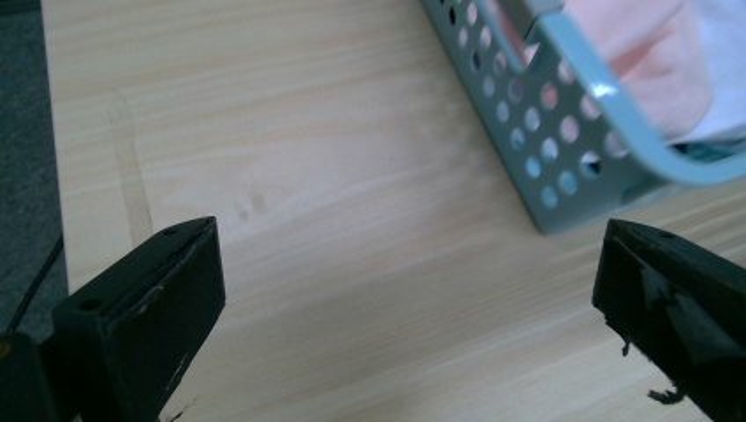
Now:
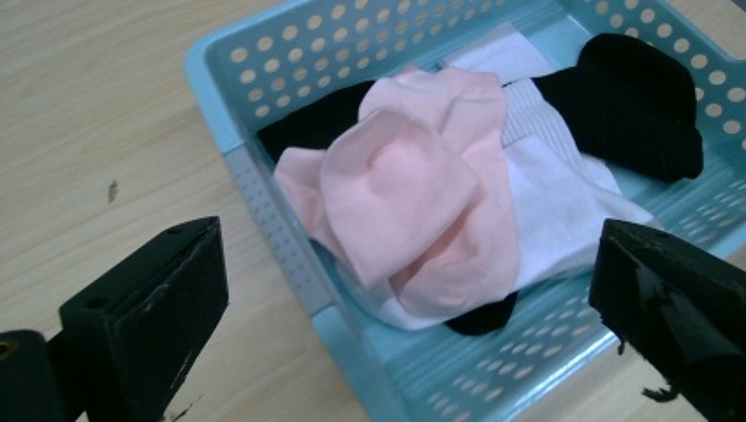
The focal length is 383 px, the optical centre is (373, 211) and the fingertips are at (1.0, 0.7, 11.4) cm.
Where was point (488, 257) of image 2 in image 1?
[683, 78]
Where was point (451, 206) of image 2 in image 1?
[642, 27]
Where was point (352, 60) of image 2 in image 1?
out of view
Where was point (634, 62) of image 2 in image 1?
out of view
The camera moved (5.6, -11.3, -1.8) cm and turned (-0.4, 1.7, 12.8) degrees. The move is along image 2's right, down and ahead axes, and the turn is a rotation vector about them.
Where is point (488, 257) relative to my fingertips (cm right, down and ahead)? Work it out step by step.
Same point in image 1: (683, 78)
Lens distortion: small
With the camera's turn undone = (683, 78) rotated by (0.4, -1.7, -12.8) degrees = (629, 15)
Disparity in y = 15 - 257 = -242 px
Pixels from centre = 15 - 211 = -196 px
Depth = (focal length × move down - pixels from centre × move ahead) / disparity = (383 × (-11.3) - (-196) × (-1.8)) / (-242) = (-4327.9 - 352.8) / (-242) = -4680.7 / (-242) = 19.3 cm
Right of the camera = (x - centre x) × depth / focal length = (488 - 373) × 19.3 / 383 = 5.8 cm
Down from the camera = (y - centre y) × depth / focal length = (257 - 211) × 19.3 / 383 = 2.3 cm
Offset = (right, down, depth) - fingertips = (5.8, 2.3, 19.3) - (1.0, 0.7, 11.4) = (4.8, 1.6, 7.9) cm
Is that point where the fingertips would close? no
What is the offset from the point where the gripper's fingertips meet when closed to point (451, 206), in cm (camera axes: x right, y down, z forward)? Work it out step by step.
Same point in image 1: (642, 27)
Lens distortion: small
With the camera's turn undone = (642, 27) rotated by (0.4, -1.7, -12.8) degrees = (580, -26)
Disparity in y = -26 - 206 = -232 px
Pixels from centre = -26 - 211 = -237 px
Depth = (focal length × move down - pixels from centre × move ahead) / disparity = (383 × (-11.3) - (-237) × (-1.8)) / (-232) = (-4327.9 - 426.6) / (-232) = -4754.5 / (-232) = 20.5 cm
Right of the camera = (x - centre x) × depth / focal length = (451 - 373) × 20.5 / 383 = 4.2 cm
Down from the camera = (y - centre y) × depth / focal length = (206 - 211) × 20.5 / 383 = -0.3 cm
Offset = (right, down, depth) - fingertips = (4.2, -0.3, 20.5) - (1.0, 0.7, 11.4) = (3.2, -1.0, 9.1) cm
Is that point where the fingertips would close? no
